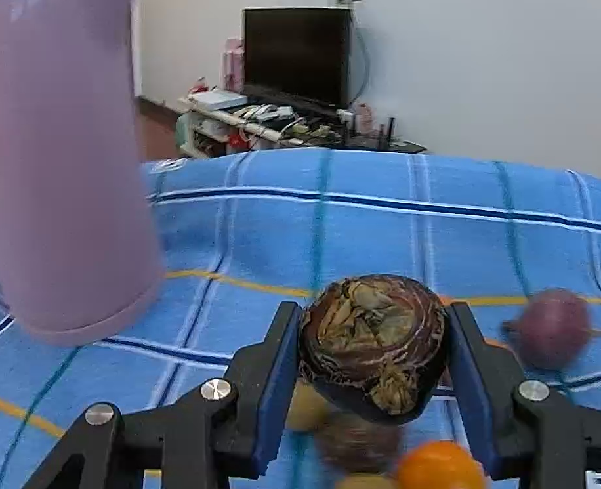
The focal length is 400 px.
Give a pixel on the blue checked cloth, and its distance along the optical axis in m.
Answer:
(300,230), 0.310 m

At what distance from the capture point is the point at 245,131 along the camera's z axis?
6.158 ft

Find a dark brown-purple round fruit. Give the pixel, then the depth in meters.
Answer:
(372, 334), 0.100 meters

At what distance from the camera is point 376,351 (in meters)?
0.098

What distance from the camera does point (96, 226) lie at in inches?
8.84

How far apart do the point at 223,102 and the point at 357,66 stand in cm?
79.6

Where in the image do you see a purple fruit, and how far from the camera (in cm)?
(554, 327), 19.2 cm

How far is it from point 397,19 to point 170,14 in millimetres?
2451

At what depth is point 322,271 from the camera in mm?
296

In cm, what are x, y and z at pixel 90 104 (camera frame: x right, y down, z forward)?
(-12.0, -7.3, 19.3)

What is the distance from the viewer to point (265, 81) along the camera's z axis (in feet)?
6.608

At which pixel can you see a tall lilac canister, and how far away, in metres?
(45, 151), 0.184 metres

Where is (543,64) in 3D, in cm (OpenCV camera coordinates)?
(79.3, -59.6, 106.5)

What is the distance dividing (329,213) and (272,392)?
239 mm

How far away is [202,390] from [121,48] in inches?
8.24

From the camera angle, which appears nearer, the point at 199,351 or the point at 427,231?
the point at 199,351

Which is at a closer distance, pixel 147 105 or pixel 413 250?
pixel 413 250

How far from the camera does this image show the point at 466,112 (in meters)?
1.372

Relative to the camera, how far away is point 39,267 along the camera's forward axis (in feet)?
0.693

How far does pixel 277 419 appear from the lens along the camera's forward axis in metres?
0.085
